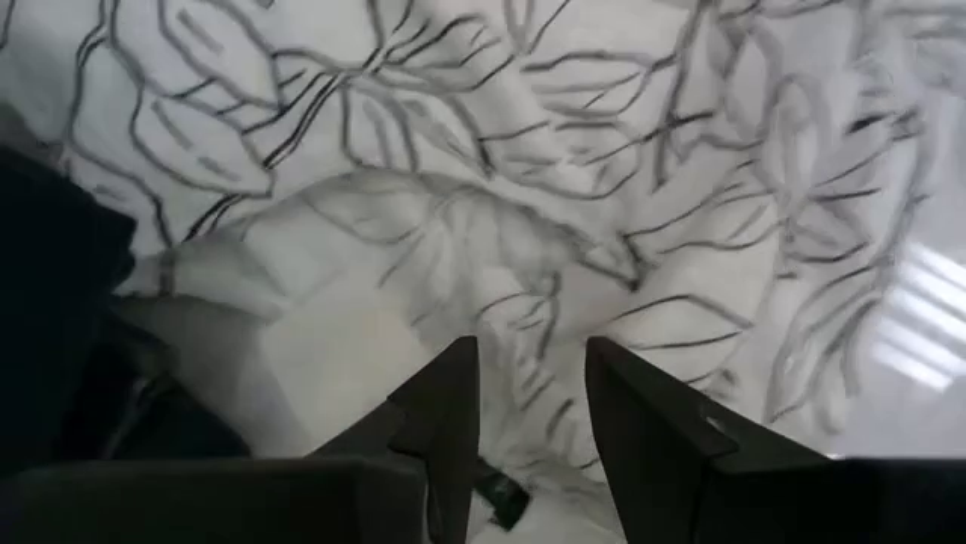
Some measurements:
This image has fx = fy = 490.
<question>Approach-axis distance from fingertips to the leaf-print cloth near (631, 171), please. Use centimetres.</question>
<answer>Approximately 6.7 cm</answer>
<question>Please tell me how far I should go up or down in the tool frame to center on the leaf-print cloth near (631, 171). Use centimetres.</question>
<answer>3.3 cm up</answer>
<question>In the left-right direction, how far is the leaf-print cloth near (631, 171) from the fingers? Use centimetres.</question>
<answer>3.7 cm to the right</answer>
